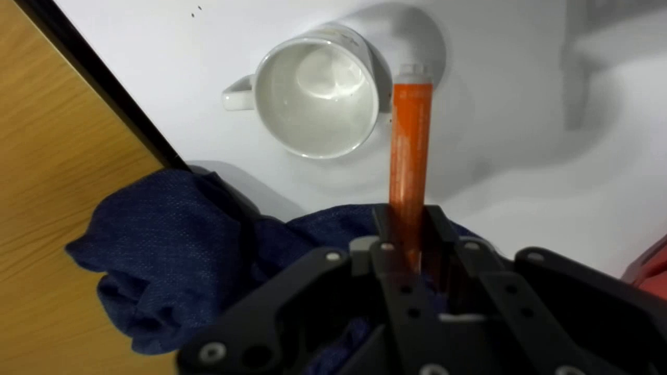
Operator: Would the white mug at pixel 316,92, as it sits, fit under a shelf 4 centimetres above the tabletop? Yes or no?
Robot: No.
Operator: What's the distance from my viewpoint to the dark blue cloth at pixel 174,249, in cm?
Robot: 38.5 centimetres.
